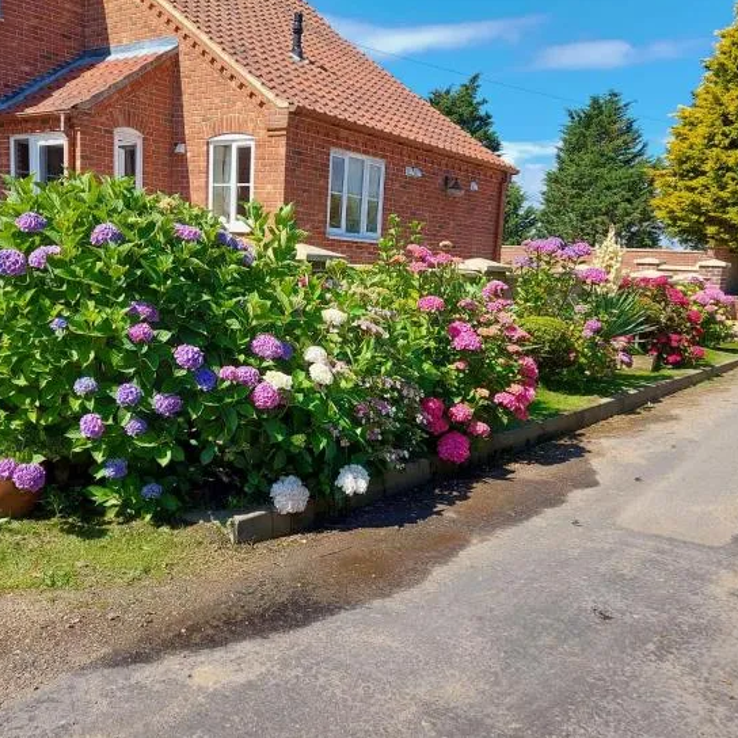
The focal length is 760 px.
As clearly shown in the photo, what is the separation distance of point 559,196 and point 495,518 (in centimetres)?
4895

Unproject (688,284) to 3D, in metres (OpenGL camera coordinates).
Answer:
(6.41, 1.70, -15.34)

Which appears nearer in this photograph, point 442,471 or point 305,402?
point 305,402

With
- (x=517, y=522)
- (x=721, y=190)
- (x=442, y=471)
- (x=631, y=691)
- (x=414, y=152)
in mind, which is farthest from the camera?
(x=721, y=190)

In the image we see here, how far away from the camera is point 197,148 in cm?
1442

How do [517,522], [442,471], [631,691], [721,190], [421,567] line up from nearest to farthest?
[631,691]
[421,567]
[517,522]
[442,471]
[721,190]

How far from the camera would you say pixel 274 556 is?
443cm

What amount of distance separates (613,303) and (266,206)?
20.5ft

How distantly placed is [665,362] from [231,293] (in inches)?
376

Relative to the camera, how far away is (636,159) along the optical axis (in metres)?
52.6

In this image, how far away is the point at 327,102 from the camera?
14.3 m

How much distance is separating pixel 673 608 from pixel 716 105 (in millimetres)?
24568

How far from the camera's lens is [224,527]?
460cm

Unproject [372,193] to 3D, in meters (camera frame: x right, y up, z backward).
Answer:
(0.07, 3.54, -15.41)

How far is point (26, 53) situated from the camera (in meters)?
14.8

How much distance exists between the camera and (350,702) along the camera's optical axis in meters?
3.02

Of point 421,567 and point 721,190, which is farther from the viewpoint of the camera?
point 721,190

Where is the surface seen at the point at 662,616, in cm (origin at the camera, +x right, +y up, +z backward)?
(149, -126, -388)

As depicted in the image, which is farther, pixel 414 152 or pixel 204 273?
pixel 414 152

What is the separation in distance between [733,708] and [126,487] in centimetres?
332

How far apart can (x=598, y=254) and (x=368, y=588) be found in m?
10.1

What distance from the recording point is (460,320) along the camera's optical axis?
667 cm

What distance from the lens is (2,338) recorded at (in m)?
4.47
